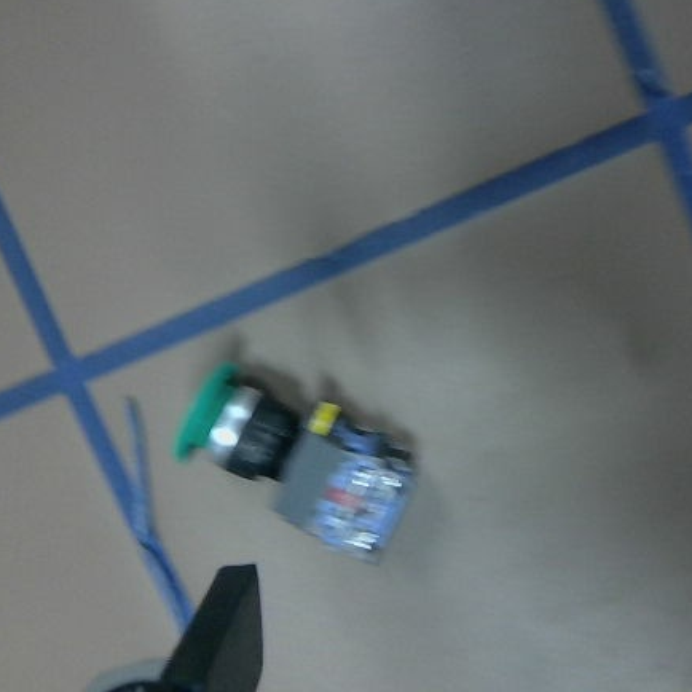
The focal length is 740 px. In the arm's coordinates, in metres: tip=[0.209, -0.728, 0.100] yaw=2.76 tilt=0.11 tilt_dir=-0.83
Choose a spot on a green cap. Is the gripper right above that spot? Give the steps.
Green cap: at (217, 389)
Where the gripper would land: (488, 451)
Error right in the picture ~ -0.089 m
Error up in the picture ~ 0.028 m
Picture right, in the arm's axes = (cos(yaw), sin(yaw)) = (cos(2.76), sin(2.76)) = (-0.928, 0.372)
Picture up, in the arm's axes = (-sin(yaw), cos(yaw)) = (-0.372, -0.928)
Move = error right * picture right + error up * picture up = -0.089 * (-0.928, 0.372) + 0.028 * (-0.372, -0.928) = (0.072, -0.059) m
New position = tip + move = (0.209, -0.728) + (0.072, -0.059) = (0.281, -0.787) m
Distance to move = sqrt(0.072**2 + (-0.059)**2) = 0.093 m
Lined up (within 0.02 m)? 0.093 >= 0.02, so no
